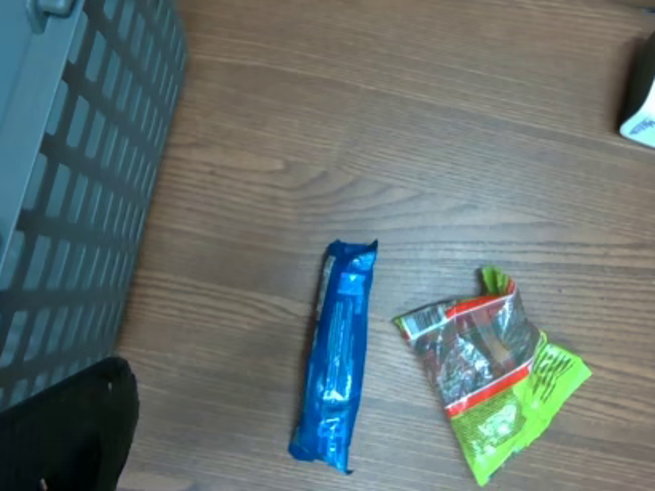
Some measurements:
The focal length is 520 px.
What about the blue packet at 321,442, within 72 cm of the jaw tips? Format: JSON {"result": true}
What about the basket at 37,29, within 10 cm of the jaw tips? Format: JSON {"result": false}
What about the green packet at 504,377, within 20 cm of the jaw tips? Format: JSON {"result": false}
